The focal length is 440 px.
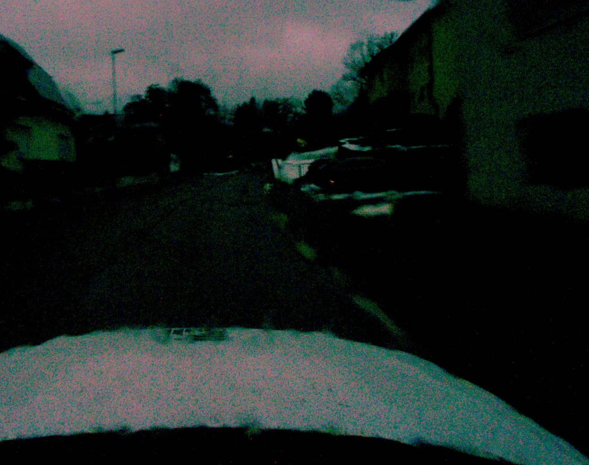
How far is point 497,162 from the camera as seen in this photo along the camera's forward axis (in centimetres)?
946

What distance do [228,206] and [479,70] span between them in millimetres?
8220

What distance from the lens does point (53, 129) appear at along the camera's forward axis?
20.2 metres

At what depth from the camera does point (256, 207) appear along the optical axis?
47.2ft

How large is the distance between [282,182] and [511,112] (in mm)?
17295

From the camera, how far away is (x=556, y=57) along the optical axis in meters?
7.77

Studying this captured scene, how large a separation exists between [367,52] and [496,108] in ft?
8.52

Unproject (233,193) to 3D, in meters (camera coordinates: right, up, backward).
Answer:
(-2.78, 1.67, -19.42)

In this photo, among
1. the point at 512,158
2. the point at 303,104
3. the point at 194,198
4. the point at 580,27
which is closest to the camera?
the point at 580,27

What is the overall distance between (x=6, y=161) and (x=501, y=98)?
592 inches

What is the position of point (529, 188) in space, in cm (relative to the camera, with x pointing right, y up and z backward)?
(393, 84, -879)

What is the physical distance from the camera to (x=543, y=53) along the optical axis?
26.2 feet

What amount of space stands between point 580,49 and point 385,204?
19.1 feet

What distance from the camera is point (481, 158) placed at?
985 cm

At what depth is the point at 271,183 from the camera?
25.4 m

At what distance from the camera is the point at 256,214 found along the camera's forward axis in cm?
1252

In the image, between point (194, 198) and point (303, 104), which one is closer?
point (194, 198)

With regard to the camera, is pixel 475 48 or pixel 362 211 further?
pixel 362 211

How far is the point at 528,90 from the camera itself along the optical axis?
8.43m

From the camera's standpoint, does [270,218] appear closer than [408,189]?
Yes

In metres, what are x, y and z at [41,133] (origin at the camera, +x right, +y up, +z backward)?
(-12.35, 4.63, -18.86)

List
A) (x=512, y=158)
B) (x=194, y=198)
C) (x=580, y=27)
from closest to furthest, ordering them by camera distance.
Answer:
(x=580, y=27), (x=512, y=158), (x=194, y=198)

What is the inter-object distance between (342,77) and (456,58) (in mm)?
2473
